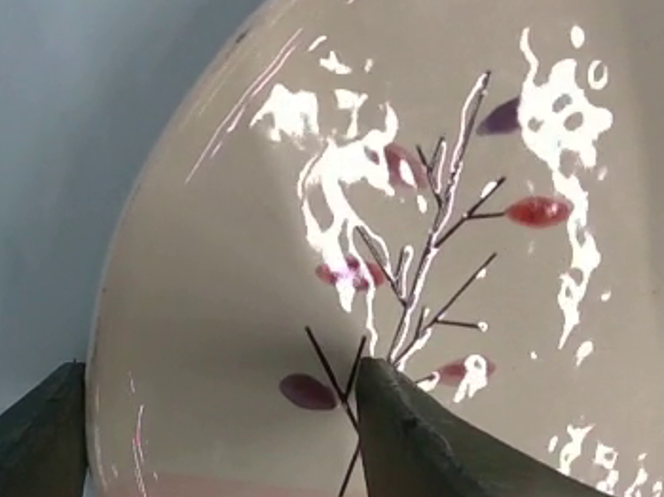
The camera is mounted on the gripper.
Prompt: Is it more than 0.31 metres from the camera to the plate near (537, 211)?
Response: no

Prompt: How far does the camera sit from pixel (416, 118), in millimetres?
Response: Somewhere near 144 millimetres.

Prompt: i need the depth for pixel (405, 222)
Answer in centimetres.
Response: It's about 15 centimetres away.

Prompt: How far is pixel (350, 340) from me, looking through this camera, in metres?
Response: About 0.15 metres.

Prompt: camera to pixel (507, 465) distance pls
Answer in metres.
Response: 0.09 metres from the camera.

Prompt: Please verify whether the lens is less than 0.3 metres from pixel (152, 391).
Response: yes

